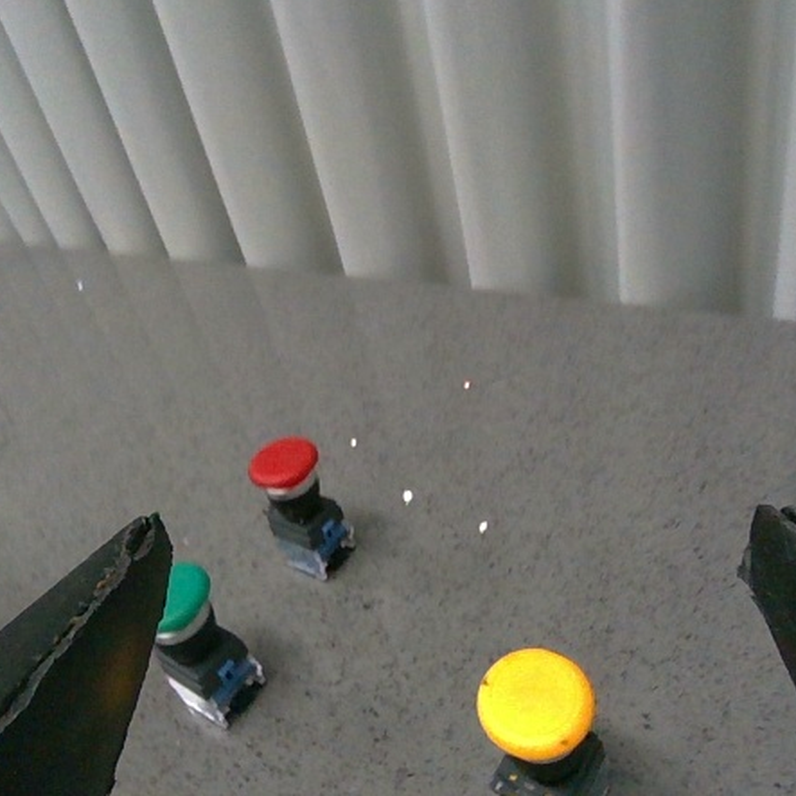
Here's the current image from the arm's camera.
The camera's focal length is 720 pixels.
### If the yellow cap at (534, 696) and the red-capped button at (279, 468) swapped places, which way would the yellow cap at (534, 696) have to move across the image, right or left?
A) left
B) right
A

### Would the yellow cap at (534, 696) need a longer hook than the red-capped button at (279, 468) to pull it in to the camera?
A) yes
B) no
B

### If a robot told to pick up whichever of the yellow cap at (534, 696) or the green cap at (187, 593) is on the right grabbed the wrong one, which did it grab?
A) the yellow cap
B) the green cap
B

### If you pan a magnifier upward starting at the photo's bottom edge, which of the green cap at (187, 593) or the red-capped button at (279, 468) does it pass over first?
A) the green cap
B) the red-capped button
A

